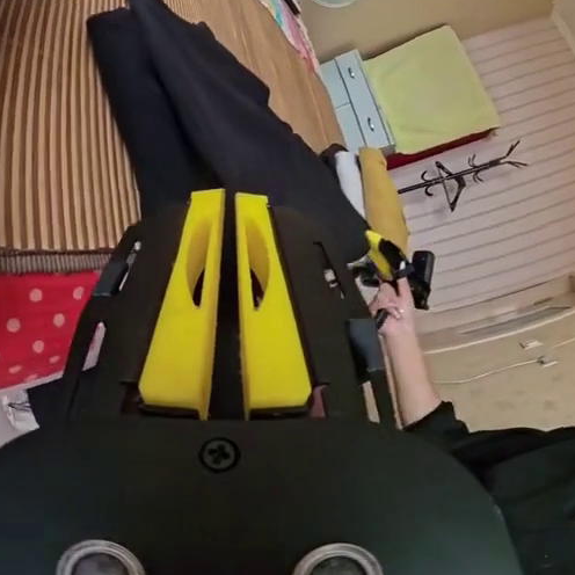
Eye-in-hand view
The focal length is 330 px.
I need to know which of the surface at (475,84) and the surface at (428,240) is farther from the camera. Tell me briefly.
The surface at (428,240), it's more distant.
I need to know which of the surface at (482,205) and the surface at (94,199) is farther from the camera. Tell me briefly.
The surface at (482,205), it's more distant.
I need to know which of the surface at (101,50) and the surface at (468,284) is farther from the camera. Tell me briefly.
The surface at (468,284), it's more distant.
